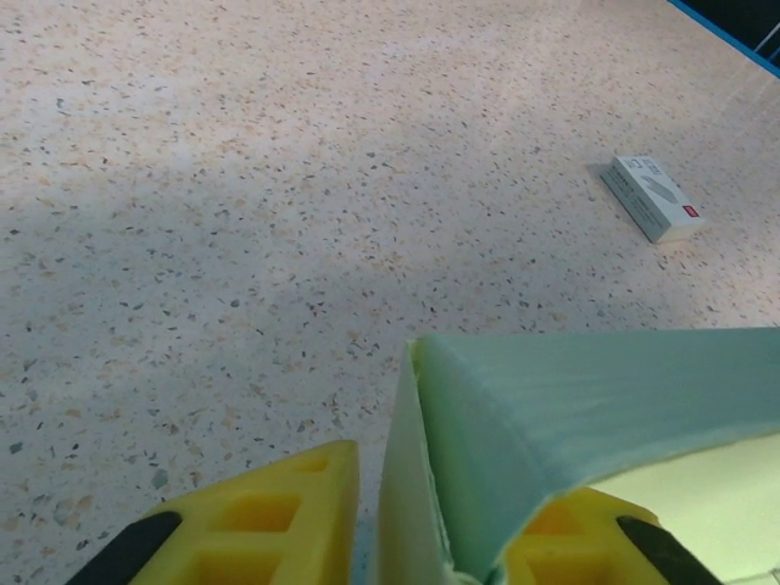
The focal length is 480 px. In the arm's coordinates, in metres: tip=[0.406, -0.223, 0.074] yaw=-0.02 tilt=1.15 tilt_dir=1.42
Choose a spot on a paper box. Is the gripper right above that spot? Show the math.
Paper box: at (662, 419)
Where the gripper would land: (396, 466)
Error right in the picture: about 0.031 m
Error up in the picture: about 0.000 m
Picture right, in the arm's axes = (cos(yaw), sin(yaw)) = (cos(-0.02), sin(-0.02)) = (1.000, -0.020)
Picture up, in the arm's axes = (-sin(yaw), cos(yaw)) = (0.020, 1.000)
Move = error right * picture right + error up * picture up = 0.031 * (1.000, -0.020) + 0.000 * (0.020, 1.000) = (0.031, -0.001) m
Goal = tip + move = (0.406, -0.223) + (0.031, -0.001) = (0.437, -0.224) m
Distance to move = sqrt(0.031^2 + (-0.001)^2) = 0.031 m
Lined up (within 0.02 m)? 0.031 >= 0.02, so no
